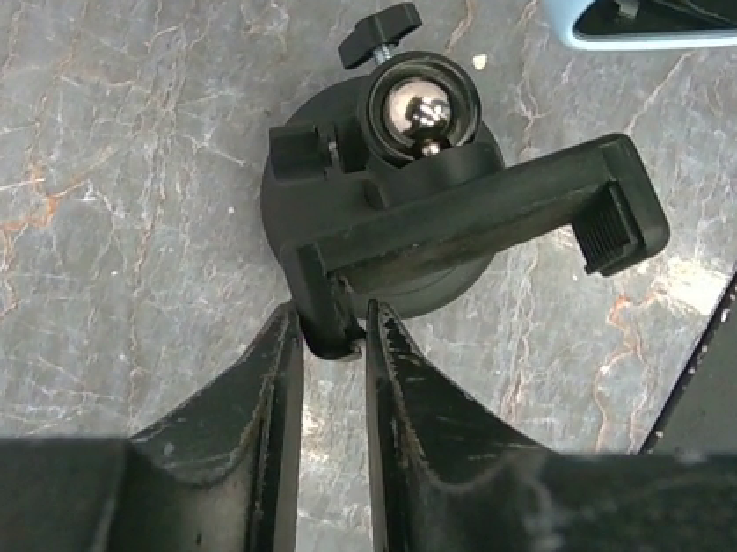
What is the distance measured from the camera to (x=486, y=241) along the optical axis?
0.461 ft

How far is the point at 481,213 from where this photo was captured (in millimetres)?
135

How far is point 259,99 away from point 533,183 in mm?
214

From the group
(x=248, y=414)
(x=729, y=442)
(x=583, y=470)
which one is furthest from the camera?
(x=729, y=442)

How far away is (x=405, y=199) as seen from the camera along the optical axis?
146 mm

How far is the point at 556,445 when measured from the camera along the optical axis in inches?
12.65

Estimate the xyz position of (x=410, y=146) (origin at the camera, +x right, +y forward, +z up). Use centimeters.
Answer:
(0.9, 14.9, 2.8)

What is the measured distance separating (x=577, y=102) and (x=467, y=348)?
4.95 inches

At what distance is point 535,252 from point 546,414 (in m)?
0.074

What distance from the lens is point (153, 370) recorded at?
322 mm

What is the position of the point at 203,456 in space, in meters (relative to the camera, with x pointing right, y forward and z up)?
(-0.017, 0.073, -0.019)

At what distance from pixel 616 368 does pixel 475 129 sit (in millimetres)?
207

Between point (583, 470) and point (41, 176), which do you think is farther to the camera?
point (41, 176)

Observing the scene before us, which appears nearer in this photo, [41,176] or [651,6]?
[651,6]

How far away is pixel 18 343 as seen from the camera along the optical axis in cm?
32.2

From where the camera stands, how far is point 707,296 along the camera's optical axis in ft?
1.053

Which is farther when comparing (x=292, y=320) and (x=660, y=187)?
(x=660, y=187)

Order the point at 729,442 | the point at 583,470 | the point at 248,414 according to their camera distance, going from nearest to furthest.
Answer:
the point at 583,470 < the point at 248,414 < the point at 729,442

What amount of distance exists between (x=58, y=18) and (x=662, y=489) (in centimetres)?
35.8

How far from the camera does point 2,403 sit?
0.322 metres

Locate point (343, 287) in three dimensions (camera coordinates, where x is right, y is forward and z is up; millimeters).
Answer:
(-5, 137, -2)

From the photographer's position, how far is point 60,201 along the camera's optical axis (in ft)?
1.056

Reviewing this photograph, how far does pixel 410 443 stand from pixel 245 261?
25.2 cm
